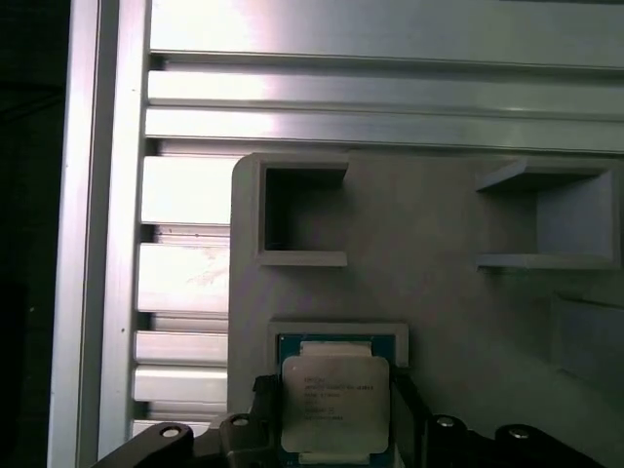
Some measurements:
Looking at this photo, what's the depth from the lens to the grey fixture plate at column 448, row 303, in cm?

16.9 centimeters

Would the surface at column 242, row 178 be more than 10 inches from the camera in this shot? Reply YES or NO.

NO

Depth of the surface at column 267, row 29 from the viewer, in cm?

18.0 centimeters

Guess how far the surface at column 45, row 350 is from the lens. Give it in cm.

100.2 centimeters

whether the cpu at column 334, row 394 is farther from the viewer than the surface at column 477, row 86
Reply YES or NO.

NO

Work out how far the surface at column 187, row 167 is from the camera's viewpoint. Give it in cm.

17.8 centimeters

